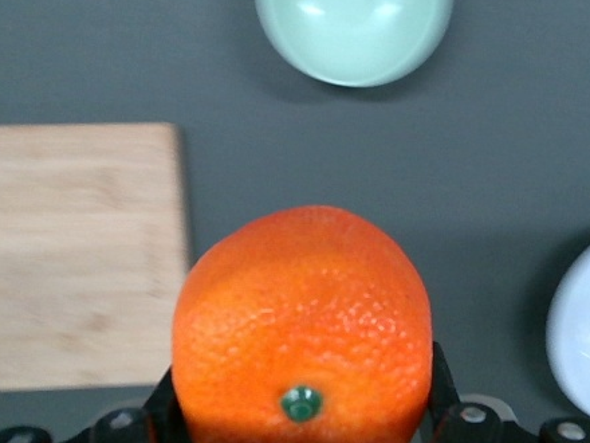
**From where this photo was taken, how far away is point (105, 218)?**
The depth is 46.2 cm.

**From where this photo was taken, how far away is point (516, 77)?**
The depth is 42.7 cm.

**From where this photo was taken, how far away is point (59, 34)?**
The depth is 43.7 cm.

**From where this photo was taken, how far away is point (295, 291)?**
The depth is 11.8 cm.

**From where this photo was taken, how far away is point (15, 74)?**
The depth is 44.7 cm.

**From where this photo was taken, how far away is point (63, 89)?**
The depth is 44.8 cm.

